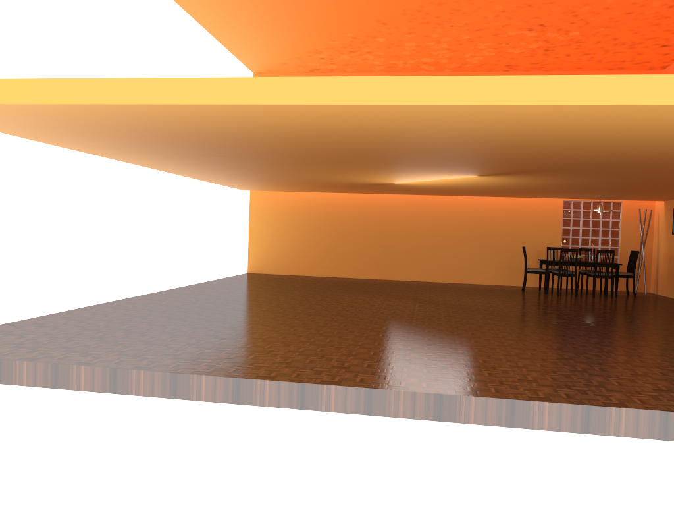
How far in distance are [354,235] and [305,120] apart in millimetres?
7949

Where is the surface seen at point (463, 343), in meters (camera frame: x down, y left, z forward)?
(0.80, -1.11, 5.15)

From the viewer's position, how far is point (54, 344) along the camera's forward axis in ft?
14.8

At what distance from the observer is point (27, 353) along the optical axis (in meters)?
4.17

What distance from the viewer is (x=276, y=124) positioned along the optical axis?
4.27 m

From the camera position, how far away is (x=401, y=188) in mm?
9786

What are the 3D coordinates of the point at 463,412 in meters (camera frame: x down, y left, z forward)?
(0.95, -0.75, 3.47)

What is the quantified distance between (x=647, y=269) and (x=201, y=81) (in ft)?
33.4

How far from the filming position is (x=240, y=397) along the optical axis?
12.1 feet

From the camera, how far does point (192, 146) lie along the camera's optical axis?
5623mm

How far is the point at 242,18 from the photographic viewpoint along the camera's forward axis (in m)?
9.06

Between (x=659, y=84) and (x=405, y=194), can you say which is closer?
(x=659, y=84)

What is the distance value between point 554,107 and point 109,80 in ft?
9.10

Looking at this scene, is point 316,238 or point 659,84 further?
point 316,238

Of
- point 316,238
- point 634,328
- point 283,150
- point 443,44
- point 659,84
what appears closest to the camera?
point 659,84

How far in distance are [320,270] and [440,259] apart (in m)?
2.46

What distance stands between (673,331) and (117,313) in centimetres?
594

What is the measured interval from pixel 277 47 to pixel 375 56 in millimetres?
1803

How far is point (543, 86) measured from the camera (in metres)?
3.35

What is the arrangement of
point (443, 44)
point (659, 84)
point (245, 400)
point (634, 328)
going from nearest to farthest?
1. point (659, 84)
2. point (245, 400)
3. point (634, 328)
4. point (443, 44)

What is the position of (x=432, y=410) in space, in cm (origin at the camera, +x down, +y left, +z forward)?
(94, -57, 350)

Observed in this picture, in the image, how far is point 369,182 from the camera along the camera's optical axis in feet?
29.1

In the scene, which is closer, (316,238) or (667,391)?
(667,391)
